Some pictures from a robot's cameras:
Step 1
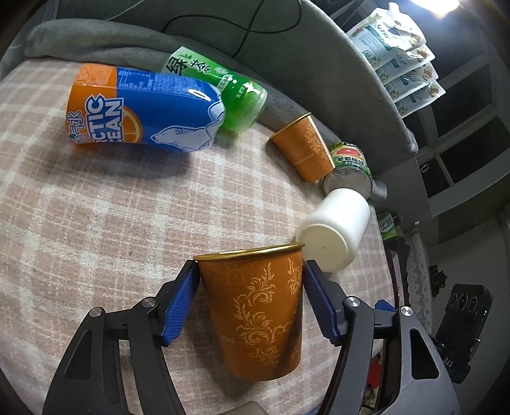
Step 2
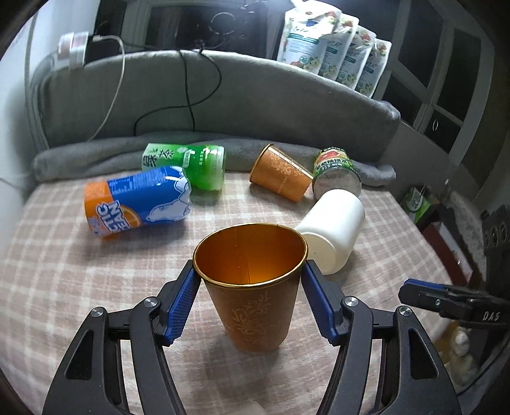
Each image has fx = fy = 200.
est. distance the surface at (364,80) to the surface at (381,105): 13 centimetres
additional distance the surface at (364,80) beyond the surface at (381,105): 5 centimetres
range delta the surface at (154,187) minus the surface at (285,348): 3 centimetres
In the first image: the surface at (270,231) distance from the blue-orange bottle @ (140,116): 16 centimetres
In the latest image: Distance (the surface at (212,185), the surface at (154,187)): 9 centimetres
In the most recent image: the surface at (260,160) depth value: 28 centimetres
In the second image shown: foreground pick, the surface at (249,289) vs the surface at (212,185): The surface at (249,289)
